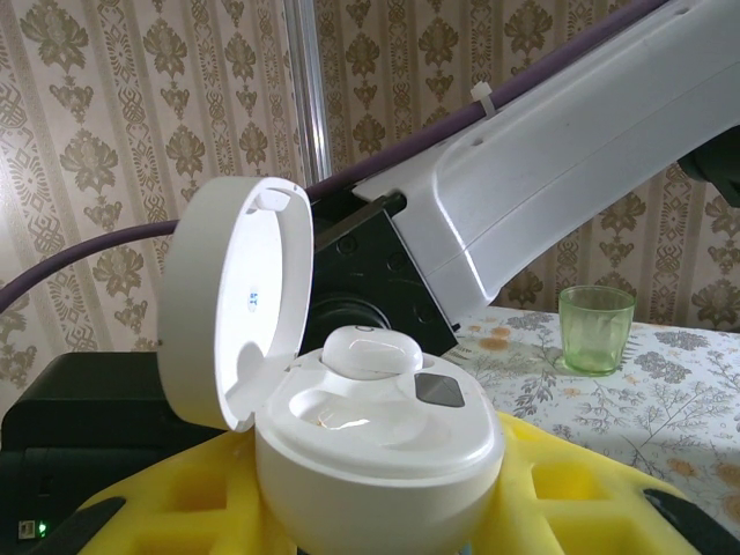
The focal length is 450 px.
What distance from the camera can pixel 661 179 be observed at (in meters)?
0.638

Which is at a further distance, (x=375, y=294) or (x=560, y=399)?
(x=560, y=399)

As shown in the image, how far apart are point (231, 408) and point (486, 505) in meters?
0.040

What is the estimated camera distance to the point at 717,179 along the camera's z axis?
243 millimetres

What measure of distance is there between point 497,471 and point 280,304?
2.25 inches

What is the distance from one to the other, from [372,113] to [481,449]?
2.705 feet

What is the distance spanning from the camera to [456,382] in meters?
0.084

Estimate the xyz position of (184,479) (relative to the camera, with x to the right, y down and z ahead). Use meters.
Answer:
(-0.028, 0.030, 0.066)

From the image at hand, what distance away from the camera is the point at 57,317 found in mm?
515

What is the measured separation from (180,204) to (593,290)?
577 millimetres

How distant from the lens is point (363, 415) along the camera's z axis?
7.0 cm

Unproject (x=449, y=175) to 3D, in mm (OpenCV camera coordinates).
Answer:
(25, -34, 150)

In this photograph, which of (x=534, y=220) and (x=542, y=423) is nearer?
(x=534, y=220)

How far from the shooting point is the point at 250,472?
6.6 centimetres

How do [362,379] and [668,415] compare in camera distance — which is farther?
[668,415]

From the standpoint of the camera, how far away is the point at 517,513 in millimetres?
58

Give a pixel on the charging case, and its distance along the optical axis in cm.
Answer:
[370, 463], 5.5 cm

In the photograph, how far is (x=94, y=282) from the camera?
0.550m
